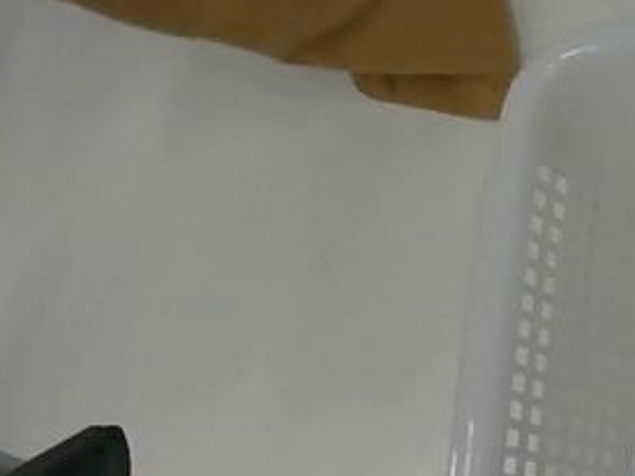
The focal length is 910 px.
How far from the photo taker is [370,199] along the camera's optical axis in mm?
497

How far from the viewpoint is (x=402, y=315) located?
1.528ft

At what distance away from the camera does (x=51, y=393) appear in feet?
1.924

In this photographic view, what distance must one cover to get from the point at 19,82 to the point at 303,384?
0.352m

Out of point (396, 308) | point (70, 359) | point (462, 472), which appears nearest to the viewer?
point (462, 472)

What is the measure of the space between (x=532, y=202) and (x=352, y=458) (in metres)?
0.183

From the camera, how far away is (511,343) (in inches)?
12.91

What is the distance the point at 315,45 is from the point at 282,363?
177 mm

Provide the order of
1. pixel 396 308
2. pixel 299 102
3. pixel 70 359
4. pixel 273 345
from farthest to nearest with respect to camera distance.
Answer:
1. pixel 70 359
2. pixel 299 102
3. pixel 273 345
4. pixel 396 308

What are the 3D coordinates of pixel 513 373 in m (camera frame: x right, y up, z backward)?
(0.072, -0.050, -0.327)

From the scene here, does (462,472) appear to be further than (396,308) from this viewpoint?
No

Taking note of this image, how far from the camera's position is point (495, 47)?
472 millimetres

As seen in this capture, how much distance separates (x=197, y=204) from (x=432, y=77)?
167mm

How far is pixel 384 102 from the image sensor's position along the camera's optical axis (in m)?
0.511

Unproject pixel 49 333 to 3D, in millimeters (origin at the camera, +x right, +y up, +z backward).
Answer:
(-174, -63, -603)

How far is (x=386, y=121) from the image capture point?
507 mm

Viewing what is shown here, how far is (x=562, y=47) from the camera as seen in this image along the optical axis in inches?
13.47

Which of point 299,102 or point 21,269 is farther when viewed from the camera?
point 21,269

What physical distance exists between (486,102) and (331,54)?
9.2cm

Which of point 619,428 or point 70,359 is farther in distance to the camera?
point 70,359

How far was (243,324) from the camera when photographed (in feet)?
1.705

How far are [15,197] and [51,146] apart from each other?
46 millimetres

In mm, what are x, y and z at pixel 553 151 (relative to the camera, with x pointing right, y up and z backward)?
(92, 34, -350)
